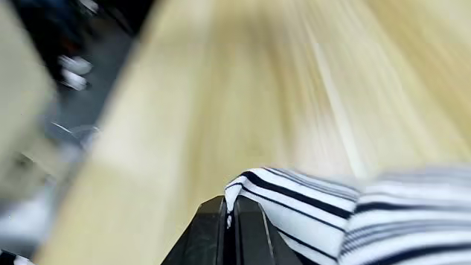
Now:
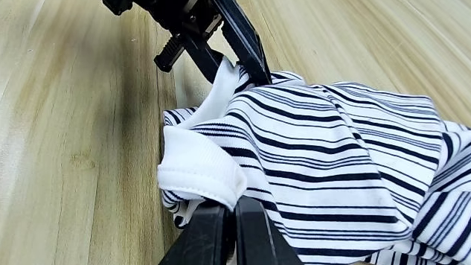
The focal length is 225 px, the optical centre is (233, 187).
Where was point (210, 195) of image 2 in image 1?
moved
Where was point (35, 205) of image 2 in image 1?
hidden
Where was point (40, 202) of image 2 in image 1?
hidden
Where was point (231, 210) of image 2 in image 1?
on the gripper
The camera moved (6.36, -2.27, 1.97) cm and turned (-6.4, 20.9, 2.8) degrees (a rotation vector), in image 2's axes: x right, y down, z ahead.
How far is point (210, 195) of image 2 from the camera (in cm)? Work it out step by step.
Same point in image 1: it moved, so can't triangulate
Estimated depth ~ 8.1 cm
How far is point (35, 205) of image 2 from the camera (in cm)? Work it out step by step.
Same point in image 1: hidden, so can't triangulate
Estimated depth ~ 15.2 cm
